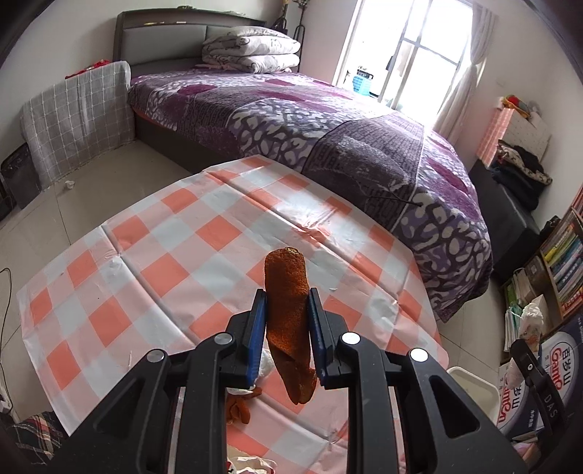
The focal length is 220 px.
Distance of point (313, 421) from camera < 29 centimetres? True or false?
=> True.
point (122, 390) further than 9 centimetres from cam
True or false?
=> False.
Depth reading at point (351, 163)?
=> 48.0 centimetres.
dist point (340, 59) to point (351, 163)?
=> 227.2 centimetres.
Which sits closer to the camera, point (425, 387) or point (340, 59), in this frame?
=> Point (425, 387).
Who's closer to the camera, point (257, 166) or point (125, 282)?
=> Point (125, 282).
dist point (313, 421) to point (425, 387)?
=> 22.2 centimetres.
